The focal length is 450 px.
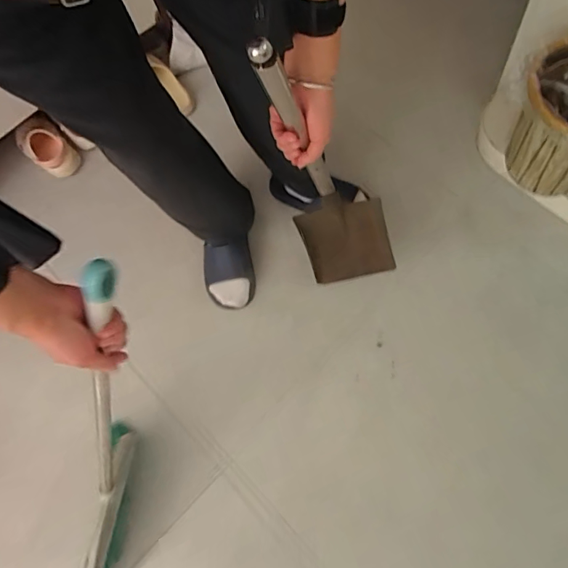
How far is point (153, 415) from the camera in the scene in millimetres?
1022

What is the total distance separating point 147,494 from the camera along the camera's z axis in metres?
0.989

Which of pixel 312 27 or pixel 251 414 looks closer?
pixel 312 27

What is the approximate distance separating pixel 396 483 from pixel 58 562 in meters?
0.764

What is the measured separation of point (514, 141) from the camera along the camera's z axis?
852 mm

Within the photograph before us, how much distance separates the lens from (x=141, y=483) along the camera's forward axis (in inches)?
39.26

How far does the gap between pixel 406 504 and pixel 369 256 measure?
49.6 cm

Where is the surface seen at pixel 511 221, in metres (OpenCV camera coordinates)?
(0.556, -0.152, 1.000)

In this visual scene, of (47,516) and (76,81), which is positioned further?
(47,516)

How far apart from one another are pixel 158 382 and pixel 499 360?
75.6 centimetres

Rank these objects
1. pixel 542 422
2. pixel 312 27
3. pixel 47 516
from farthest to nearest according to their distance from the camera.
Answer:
1. pixel 47 516
2. pixel 542 422
3. pixel 312 27

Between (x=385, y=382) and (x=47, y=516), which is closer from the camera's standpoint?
(x=385, y=382)

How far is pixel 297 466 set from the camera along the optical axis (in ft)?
3.179

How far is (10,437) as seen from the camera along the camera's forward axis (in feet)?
3.830

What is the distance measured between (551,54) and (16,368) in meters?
1.325

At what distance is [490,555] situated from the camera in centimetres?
82.1

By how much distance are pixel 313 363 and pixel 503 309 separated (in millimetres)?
459

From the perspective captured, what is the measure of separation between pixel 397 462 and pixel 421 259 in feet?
1.495

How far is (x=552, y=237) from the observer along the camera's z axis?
958 mm

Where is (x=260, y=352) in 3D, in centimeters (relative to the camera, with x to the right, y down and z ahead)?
(-4.3, 15.5, 107.3)

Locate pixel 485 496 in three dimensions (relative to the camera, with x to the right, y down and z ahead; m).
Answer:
(0.404, 0.419, 0.865)

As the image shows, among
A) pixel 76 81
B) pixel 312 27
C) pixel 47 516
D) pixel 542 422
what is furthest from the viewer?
pixel 47 516

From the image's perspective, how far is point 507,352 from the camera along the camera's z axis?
0.963 m
